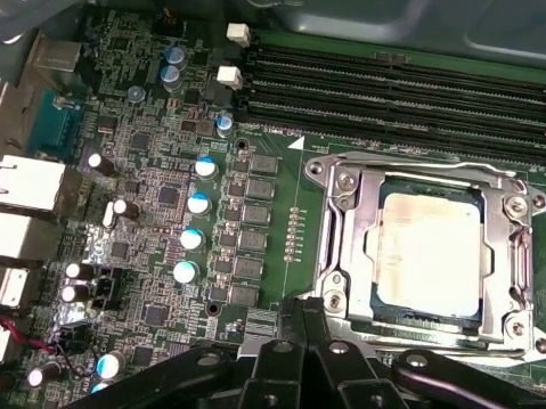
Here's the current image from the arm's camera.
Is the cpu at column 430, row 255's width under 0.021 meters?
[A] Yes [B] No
B

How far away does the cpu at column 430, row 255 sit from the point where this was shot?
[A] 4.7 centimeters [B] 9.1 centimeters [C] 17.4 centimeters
C

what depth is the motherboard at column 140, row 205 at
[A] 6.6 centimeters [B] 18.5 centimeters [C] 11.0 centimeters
B

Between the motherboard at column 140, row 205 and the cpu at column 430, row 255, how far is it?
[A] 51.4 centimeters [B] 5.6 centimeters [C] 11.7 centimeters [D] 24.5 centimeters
C

